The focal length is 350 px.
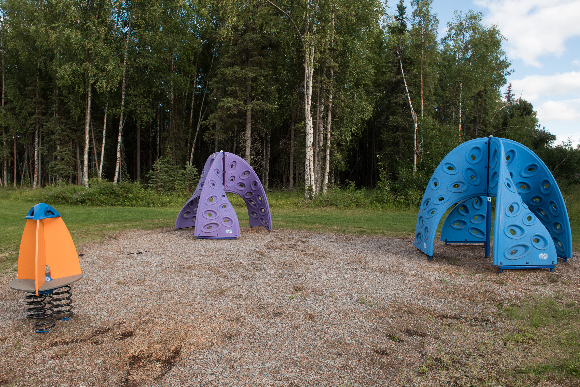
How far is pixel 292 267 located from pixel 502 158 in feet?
13.1

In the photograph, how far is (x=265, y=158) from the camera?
2616 cm

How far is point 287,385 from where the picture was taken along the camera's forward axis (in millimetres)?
2566

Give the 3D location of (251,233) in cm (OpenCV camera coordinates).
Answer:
(-103, 108, 939)

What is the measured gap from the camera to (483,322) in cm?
377

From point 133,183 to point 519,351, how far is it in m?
17.9

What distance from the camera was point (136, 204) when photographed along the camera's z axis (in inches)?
643

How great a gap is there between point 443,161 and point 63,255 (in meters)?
6.47

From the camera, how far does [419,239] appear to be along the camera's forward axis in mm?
7031

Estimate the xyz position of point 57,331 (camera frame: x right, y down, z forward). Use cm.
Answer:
(-230, 137, 344)

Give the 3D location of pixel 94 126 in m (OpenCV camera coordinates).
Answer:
(-14.64, -5.05, 26.00)

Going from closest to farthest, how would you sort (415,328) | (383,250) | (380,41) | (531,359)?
(531,359) → (415,328) → (383,250) → (380,41)

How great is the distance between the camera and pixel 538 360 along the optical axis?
9.62 ft

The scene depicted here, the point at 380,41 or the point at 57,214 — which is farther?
the point at 380,41

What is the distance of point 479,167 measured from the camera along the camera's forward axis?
6586mm

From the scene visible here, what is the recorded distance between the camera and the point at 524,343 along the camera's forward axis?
10.7 feet

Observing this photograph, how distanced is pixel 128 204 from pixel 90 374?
49.0 ft

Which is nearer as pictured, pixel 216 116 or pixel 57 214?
pixel 57 214

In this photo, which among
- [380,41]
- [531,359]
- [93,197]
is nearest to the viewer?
[531,359]

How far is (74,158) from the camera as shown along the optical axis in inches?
998

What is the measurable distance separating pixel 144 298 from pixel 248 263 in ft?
6.96

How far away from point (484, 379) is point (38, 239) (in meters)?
4.20

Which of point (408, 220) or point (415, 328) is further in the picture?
point (408, 220)
